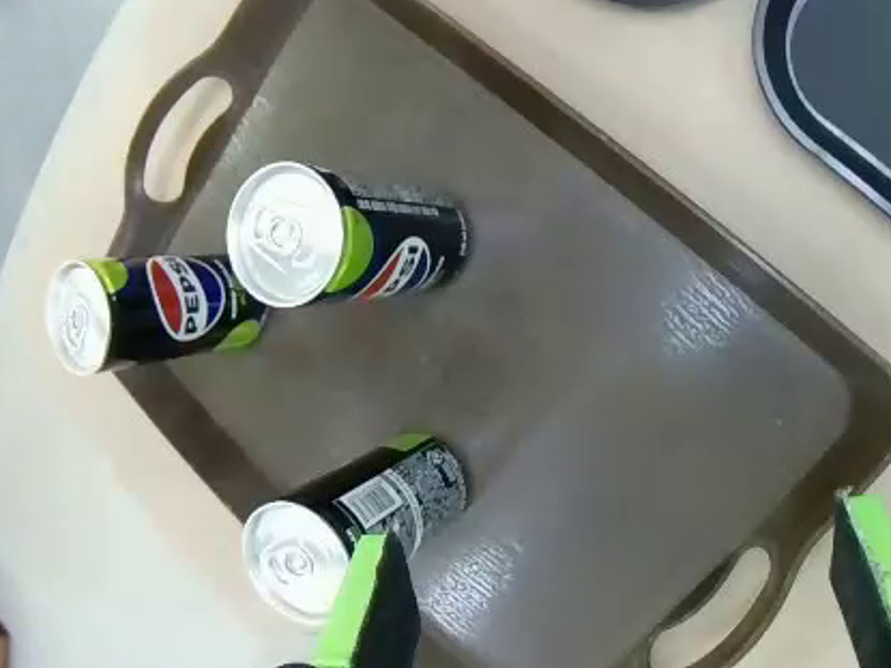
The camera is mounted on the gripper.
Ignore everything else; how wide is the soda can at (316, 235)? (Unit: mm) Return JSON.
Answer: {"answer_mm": 42}
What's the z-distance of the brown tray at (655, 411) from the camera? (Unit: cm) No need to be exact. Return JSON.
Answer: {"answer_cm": 35}
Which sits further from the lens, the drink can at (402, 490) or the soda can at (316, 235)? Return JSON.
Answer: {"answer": "drink can"}
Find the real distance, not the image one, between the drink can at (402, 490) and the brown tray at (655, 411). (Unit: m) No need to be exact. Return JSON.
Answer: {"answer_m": 0.12}
